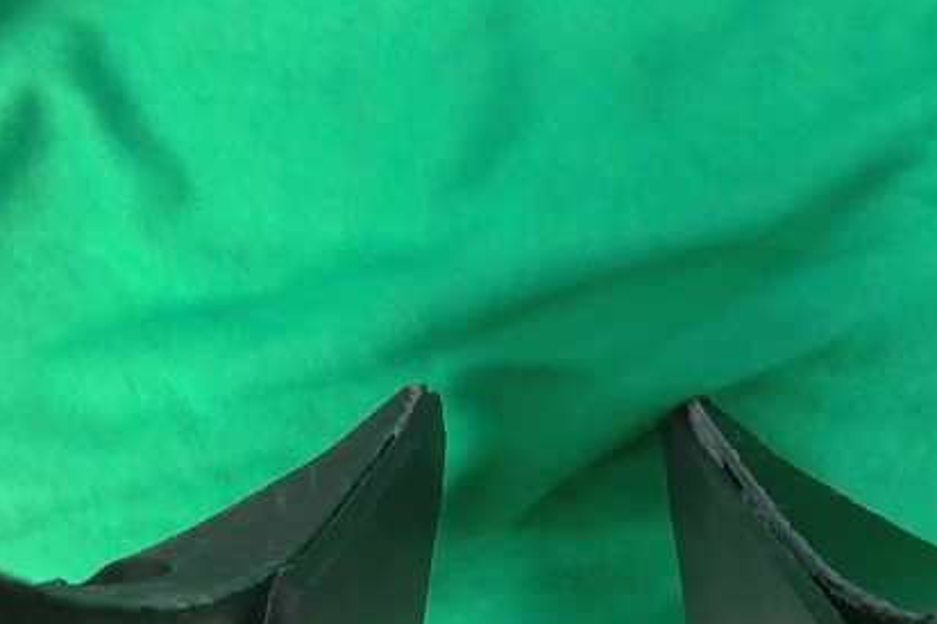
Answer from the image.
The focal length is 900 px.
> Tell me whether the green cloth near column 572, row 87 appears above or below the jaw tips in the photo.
Above
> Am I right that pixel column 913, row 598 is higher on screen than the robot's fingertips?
No
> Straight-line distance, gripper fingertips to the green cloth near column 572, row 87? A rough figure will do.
Approximately 5 cm
